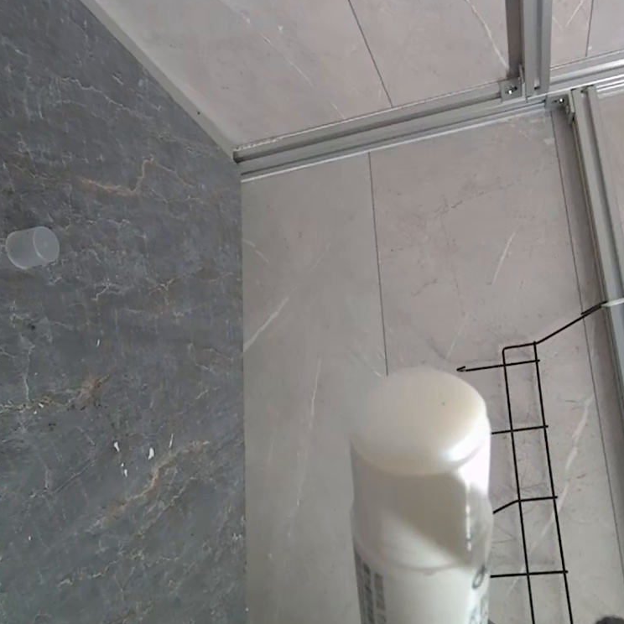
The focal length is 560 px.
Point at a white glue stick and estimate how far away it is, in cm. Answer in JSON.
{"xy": [418, 444], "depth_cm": 8.6}
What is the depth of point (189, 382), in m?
0.613
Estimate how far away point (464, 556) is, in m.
0.091
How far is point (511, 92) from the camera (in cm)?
74.2
